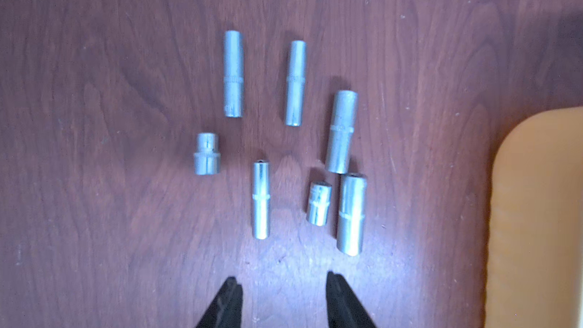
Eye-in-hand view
### aim check on the slim socket at (297, 50), tolerance 4 cm
Answer yes or no.
No

### At what distance from the camera does the long socket at (261, 181) appear? (in centimeters) Just the number.
15.3

### is the long socket at (261, 181) left of the jaws
Answer yes or no.
Yes

### How much farther forward along the gripper's axis is the slim socket at (297, 50) than the fingertips? (in centimeters) Just the number.
9.2

